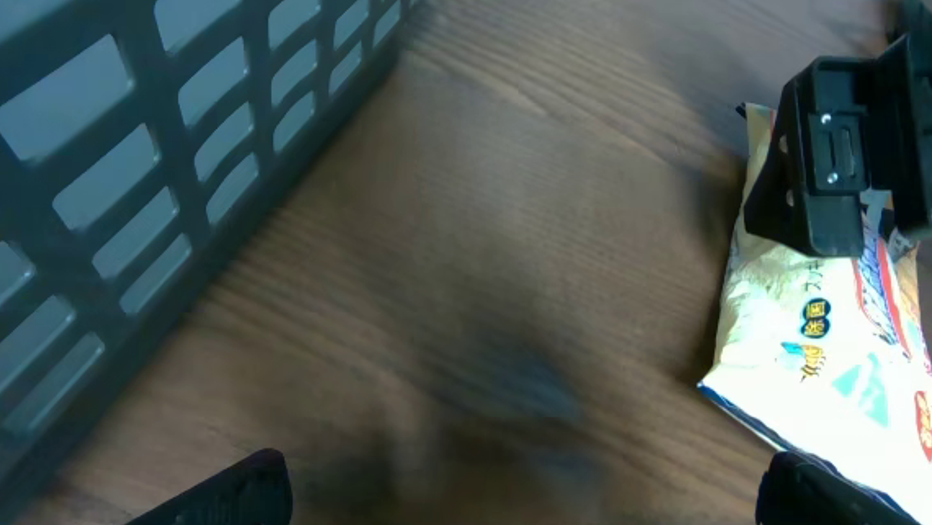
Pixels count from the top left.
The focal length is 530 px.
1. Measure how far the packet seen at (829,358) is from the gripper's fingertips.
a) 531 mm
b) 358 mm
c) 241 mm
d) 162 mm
d) 162 mm
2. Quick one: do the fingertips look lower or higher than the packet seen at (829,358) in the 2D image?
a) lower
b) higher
a) lower
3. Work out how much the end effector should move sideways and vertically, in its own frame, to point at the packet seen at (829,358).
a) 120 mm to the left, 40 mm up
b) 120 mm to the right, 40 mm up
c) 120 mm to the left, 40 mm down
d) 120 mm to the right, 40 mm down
d) 120 mm to the right, 40 mm down
